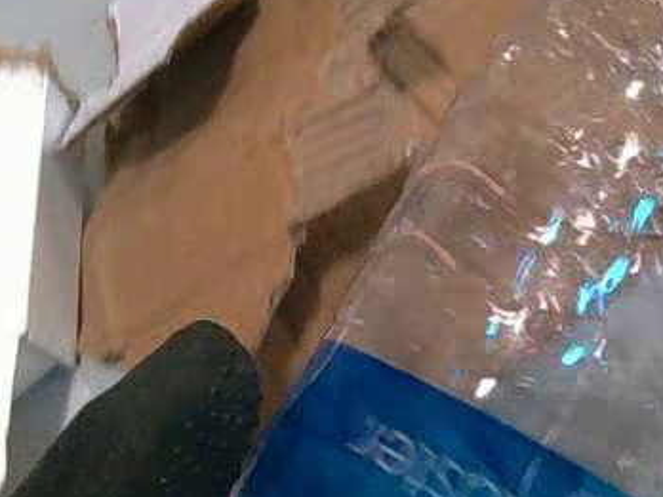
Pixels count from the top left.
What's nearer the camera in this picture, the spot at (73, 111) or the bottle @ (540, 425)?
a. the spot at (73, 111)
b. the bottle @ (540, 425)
b
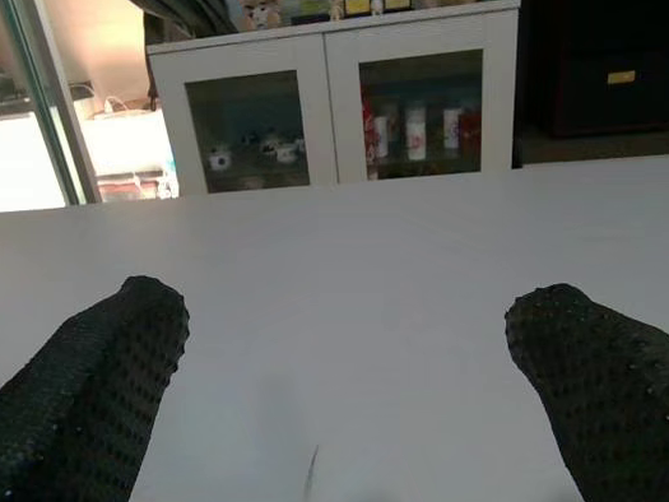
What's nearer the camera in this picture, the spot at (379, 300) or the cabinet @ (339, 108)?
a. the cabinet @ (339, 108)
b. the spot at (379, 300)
b
